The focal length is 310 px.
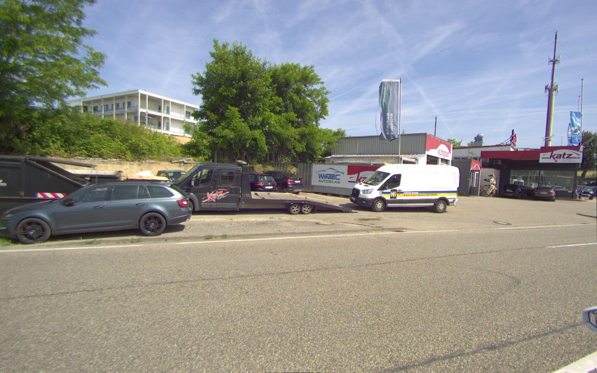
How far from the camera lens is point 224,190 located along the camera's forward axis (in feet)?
42.1

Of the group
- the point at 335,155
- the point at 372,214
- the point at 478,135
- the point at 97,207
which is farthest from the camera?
the point at 478,135

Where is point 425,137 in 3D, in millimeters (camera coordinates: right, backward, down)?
(9908, -24244, -3877)

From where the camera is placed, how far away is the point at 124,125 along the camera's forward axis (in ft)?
59.6

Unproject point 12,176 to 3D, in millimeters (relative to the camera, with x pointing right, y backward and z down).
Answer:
(-8811, -9362, -356)

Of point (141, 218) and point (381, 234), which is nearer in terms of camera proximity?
point (141, 218)

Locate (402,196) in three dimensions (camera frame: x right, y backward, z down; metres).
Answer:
(5.36, -16.12, 0.38)

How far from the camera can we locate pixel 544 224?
14114mm

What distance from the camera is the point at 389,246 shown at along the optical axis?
8001mm

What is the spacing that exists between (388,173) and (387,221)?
12.1 ft

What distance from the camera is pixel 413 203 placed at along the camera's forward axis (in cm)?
1649

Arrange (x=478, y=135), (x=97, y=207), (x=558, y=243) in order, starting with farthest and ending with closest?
(x=478, y=135) > (x=558, y=243) > (x=97, y=207)

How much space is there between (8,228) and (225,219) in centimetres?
585

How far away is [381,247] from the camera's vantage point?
25.7 ft

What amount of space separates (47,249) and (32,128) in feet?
34.4

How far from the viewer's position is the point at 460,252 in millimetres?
7363

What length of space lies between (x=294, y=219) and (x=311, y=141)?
15.5 meters

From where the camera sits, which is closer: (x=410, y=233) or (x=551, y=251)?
(x=551, y=251)

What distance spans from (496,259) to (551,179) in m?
35.4

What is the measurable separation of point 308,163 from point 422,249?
16.0 metres

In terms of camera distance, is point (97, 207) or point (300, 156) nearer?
point (97, 207)

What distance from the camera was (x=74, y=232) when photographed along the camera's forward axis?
8727mm

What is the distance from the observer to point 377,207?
16.0 m
